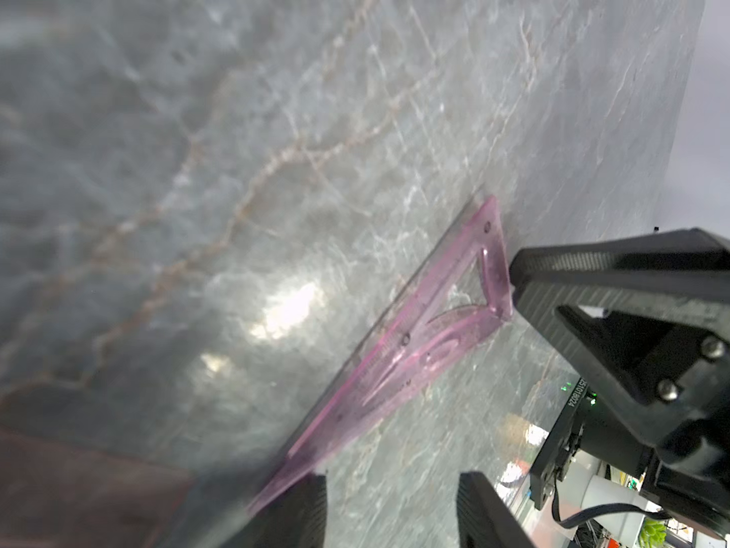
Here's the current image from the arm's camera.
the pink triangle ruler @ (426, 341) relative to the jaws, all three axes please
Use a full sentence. Expressed in the hand's own frame, the displacement to the pink triangle ruler @ (426, 341) is 1.5 cm to the right, 2.1 cm up and 3.9 cm forward.
